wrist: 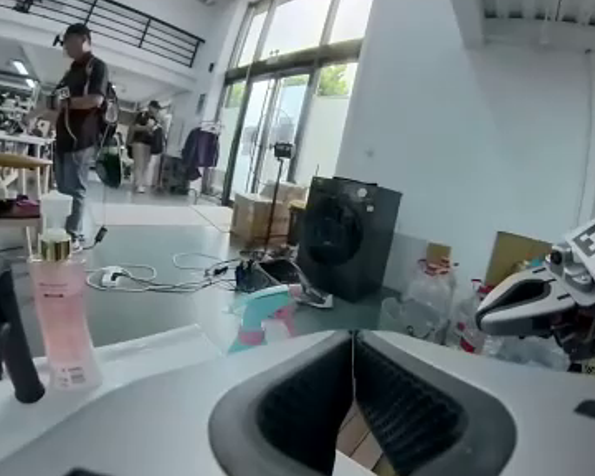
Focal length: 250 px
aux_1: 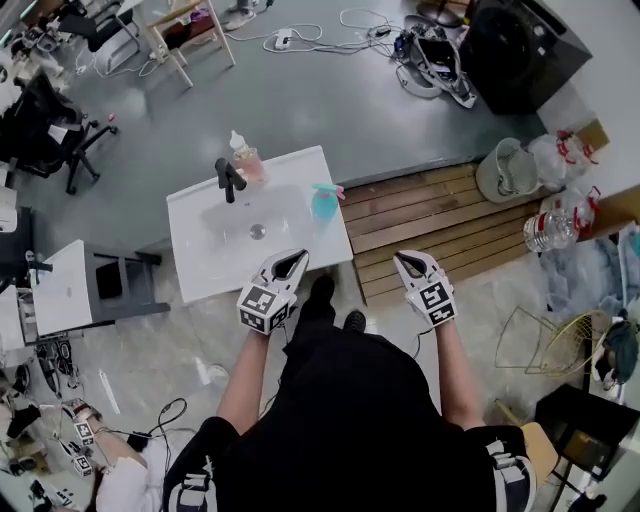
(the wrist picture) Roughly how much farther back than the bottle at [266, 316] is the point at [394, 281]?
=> Approximately 2.02 metres.
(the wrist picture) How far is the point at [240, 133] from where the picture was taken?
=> Approximately 4.70 metres.
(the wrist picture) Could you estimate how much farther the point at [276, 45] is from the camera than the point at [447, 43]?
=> Approximately 2.24 metres.
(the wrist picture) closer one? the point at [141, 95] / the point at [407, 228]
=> The point at [407, 228].
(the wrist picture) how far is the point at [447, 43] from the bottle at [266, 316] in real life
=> Approximately 3.00 metres.
